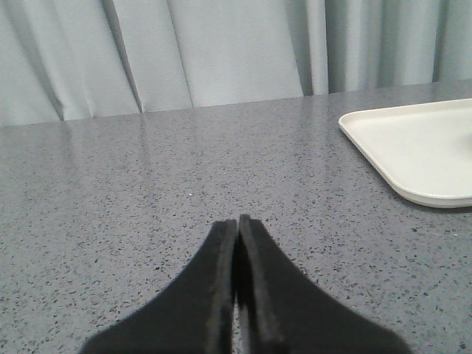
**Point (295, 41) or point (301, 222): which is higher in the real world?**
Point (295, 41) is higher.

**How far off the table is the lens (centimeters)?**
It's 15.5 cm up.

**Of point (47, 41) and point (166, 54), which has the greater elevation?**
It's point (47, 41).

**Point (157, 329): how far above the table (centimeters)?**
It's 10.7 cm up.

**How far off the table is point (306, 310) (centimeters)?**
Its height is 10.2 cm.

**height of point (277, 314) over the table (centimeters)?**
Its height is 10.3 cm.

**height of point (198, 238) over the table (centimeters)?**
It's 0.0 cm up.

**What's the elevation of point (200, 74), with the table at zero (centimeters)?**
It's 5.5 cm up.

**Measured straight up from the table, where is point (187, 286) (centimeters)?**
It's 10.1 cm up.

